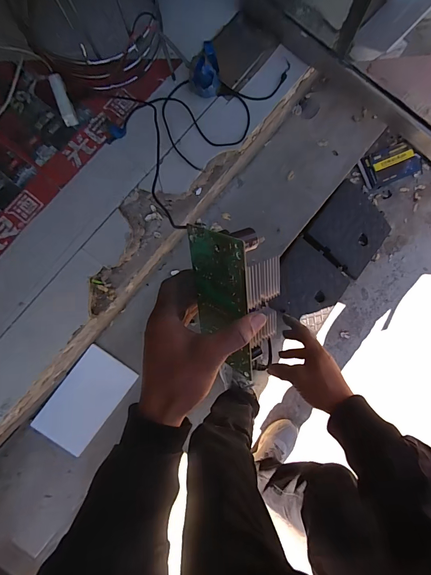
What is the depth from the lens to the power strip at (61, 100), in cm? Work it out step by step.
Edges: (52, 73), (73, 127)
Physical size across the view ≈ 14.6 cm
Size in pixels = √((73 - 52)² + (127 - 73)²) = 58 px
Focal length ≈ 320 px
Depth = focal length · physical size / size in pixels = 320 · 14.6 / 58 = 80.6 cm
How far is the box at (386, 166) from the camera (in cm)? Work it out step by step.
Edges: (362, 178), (419, 156)
Physical size across the view ≈ 22.8 cm
Size in pixels = √((419 - 362)² + (178 - 156)²) = 61 px
Depth = focal length · physical size / size in pixels = 320 · 22.8 / 61 = 119.6 cm
